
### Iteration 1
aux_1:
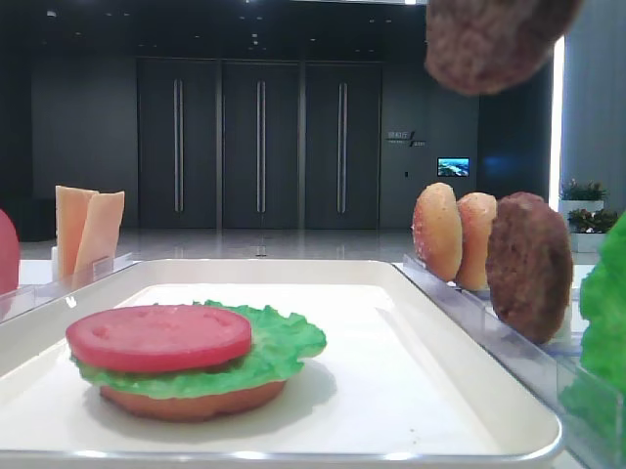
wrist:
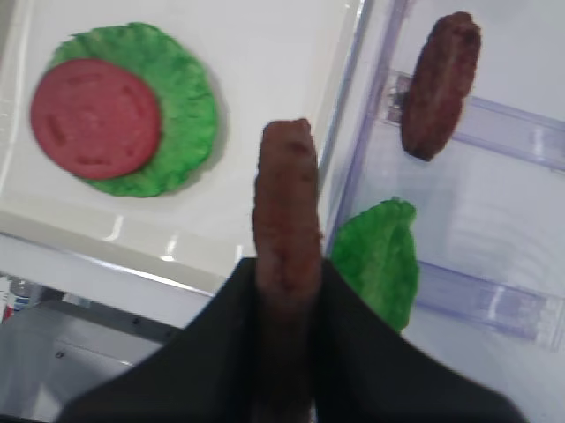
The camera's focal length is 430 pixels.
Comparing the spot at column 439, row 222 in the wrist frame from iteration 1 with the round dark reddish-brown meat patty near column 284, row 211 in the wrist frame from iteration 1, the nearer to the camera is the round dark reddish-brown meat patty near column 284, row 211 in the wrist frame from iteration 1.

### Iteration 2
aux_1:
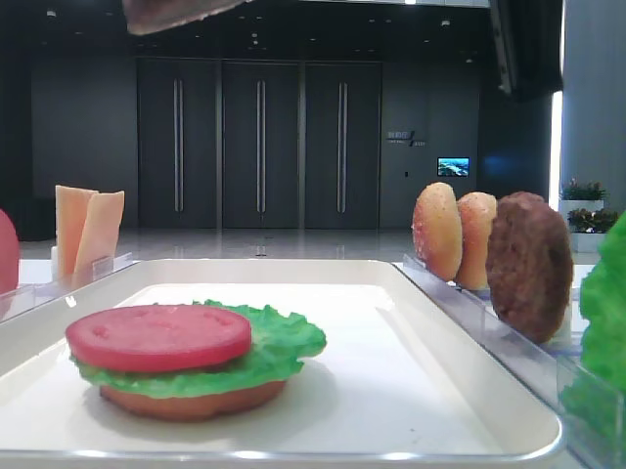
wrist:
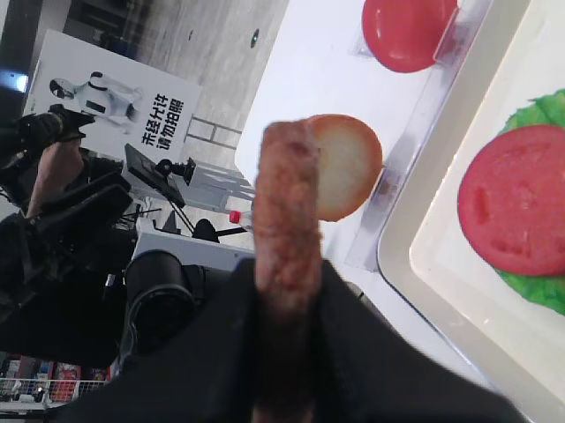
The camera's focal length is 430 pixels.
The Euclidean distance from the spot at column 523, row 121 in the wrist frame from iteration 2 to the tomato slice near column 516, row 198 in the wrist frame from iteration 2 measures 1.9 inches.
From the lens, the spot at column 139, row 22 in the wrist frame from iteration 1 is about 12.4 inches away.
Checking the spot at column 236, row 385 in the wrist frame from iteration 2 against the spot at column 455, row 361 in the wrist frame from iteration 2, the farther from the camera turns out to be the spot at column 455, row 361 in the wrist frame from iteration 2.
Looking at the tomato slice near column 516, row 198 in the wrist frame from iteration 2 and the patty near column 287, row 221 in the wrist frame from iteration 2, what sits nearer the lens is the patty.
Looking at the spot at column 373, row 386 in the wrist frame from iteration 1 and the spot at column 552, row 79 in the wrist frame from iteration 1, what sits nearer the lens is the spot at column 373, row 386 in the wrist frame from iteration 1.
